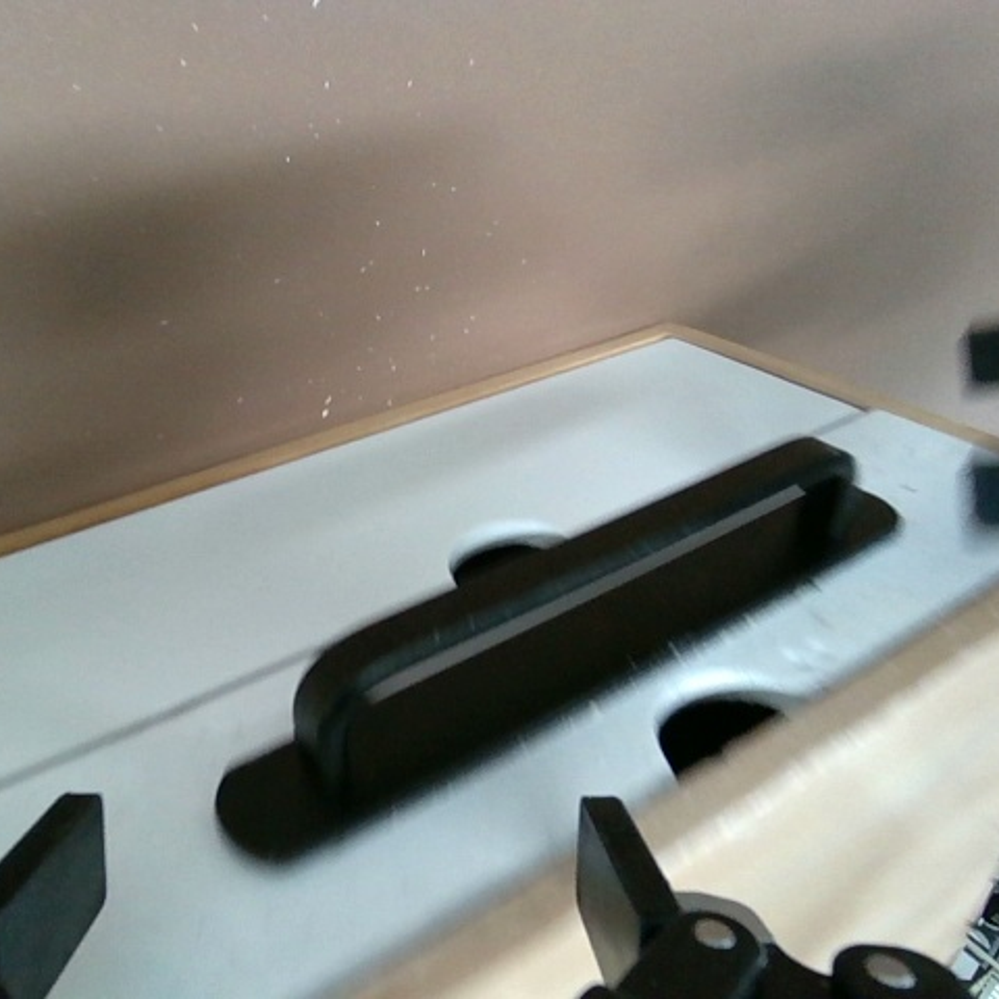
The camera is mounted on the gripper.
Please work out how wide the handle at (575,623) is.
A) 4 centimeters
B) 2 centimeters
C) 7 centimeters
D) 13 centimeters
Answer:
A
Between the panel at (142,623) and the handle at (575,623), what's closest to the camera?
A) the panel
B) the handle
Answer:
B
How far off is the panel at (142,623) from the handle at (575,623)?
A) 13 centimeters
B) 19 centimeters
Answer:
A
